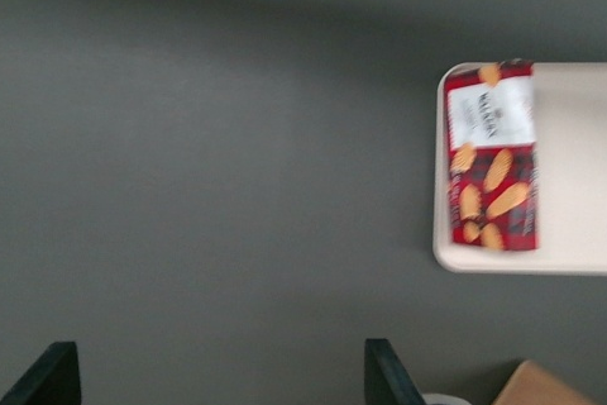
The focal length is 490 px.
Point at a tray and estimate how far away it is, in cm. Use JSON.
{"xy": [594, 110], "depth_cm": 62.4}
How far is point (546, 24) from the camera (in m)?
0.625
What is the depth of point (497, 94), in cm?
54.1
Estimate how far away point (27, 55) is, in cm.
66.0
